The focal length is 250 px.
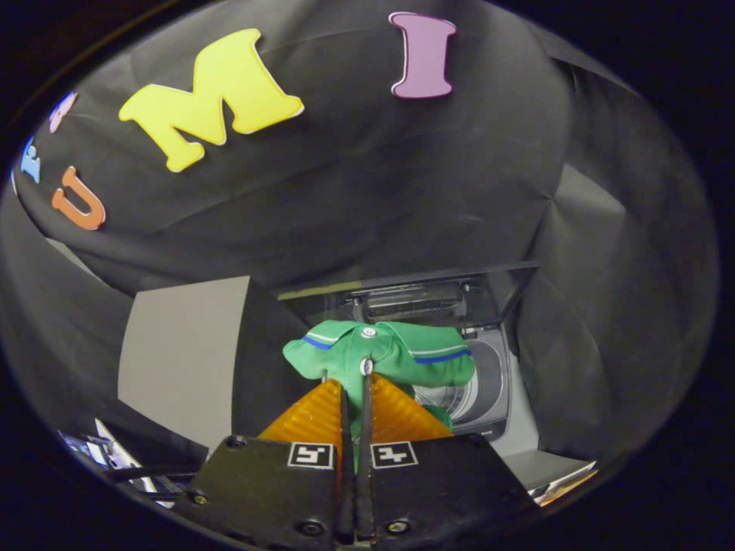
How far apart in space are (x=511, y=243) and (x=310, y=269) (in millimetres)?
761

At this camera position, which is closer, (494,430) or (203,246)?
(494,430)

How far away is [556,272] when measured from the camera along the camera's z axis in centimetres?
54.1

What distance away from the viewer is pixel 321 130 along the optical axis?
420mm

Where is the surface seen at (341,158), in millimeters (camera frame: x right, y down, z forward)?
(-58, -311, 507)

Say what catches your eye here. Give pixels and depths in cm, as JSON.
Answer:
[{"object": "grey top-loading washing machine", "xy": [485, 398], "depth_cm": 38.2}, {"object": "dark lid", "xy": [413, 285], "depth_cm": 31.7}]

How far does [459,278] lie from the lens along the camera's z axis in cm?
30.5

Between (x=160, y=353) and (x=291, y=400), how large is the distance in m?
0.25

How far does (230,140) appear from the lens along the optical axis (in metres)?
0.38

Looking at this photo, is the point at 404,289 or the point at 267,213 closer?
the point at 404,289

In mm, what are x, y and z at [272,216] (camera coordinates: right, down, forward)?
(-268, -195, 650)

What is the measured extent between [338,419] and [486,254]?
2.882ft

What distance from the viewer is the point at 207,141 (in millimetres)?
359

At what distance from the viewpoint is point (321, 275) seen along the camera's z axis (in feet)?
3.41

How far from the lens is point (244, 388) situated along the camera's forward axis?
26.7 cm

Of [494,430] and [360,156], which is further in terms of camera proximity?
[360,156]

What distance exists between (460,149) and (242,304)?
0.61 m

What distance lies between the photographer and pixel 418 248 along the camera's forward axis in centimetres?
89.9
